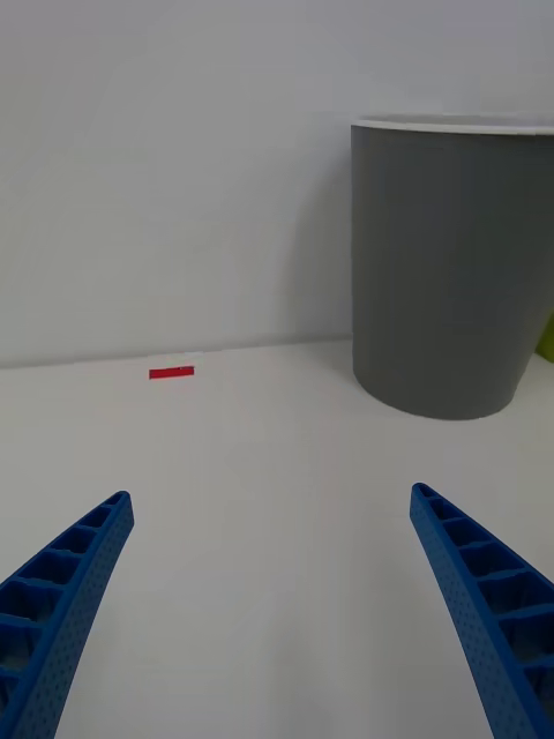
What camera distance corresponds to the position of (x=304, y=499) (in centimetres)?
31.1

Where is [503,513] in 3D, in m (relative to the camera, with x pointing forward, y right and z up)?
(0.300, 0.152, -0.094)

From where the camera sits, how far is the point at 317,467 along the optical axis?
33.7cm

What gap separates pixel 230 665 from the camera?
219 millimetres

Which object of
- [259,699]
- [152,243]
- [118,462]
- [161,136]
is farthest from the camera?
[152,243]

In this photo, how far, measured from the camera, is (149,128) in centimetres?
38.5

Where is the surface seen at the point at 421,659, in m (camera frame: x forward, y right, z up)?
(0.221, 0.072, -0.142)

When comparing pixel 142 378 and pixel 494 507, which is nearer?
pixel 494 507

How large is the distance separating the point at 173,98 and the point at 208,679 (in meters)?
0.414

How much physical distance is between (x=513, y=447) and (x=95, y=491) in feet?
1.041

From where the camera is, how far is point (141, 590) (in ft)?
0.830

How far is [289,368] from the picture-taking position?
1.508ft

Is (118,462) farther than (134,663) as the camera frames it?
Yes

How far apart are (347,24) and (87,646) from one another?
0.483 meters

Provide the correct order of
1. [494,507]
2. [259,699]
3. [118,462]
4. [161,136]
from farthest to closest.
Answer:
[161,136] → [118,462] → [494,507] → [259,699]

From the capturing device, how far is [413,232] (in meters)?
0.328

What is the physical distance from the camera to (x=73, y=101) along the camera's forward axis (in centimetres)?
36.4

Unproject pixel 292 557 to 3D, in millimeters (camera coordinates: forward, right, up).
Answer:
(272, 10, -111)

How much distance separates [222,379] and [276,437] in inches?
4.02

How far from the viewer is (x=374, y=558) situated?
0.890 ft

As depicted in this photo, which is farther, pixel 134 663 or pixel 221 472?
pixel 221 472

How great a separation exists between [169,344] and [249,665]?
1.095 ft

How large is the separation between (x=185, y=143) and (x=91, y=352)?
0.226 metres
